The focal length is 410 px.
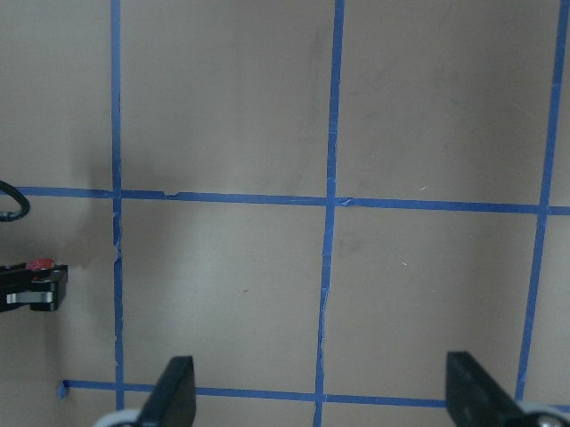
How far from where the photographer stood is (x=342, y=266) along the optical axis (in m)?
0.474

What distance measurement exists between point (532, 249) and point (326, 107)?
0.281 meters

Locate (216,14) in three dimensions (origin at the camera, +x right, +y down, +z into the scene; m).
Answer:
(-0.075, -0.217, 0.446)

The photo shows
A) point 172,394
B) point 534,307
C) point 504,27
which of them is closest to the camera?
point 172,394

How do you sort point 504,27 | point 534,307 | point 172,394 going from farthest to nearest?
point 534,307
point 504,27
point 172,394

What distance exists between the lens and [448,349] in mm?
481

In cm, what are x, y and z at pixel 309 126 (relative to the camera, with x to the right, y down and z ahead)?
(2.5, -9.8, 45.6)

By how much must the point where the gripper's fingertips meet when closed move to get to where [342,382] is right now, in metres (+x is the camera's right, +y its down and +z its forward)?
(0.054, 0.142, 0.330)

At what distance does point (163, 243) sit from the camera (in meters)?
0.476

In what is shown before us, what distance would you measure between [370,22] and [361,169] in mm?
157

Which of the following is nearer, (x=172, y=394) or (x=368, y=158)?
(x=172, y=394)

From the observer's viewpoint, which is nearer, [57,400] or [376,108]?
[376,108]

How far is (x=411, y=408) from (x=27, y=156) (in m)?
0.536

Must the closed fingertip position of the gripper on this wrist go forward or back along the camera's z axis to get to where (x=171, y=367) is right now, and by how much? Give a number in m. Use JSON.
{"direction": "back", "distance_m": 0.025}

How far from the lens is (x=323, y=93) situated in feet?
1.483

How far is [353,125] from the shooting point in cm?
45.5

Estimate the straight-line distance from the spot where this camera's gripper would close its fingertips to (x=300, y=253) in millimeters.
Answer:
313

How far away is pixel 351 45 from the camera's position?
0.445m

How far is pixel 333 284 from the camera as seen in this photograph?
477 mm

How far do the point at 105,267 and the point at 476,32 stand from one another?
0.488m

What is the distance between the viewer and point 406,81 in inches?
17.63

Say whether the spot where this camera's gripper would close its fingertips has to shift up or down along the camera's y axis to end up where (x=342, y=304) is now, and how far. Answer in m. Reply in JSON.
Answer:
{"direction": "down", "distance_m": 0.046}

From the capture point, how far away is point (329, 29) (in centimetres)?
44.4

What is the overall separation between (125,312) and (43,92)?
267 mm

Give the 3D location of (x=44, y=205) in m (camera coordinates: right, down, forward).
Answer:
(-0.278, -0.012, 0.475)

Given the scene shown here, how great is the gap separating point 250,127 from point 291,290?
191mm

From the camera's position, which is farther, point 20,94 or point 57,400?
point 57,400
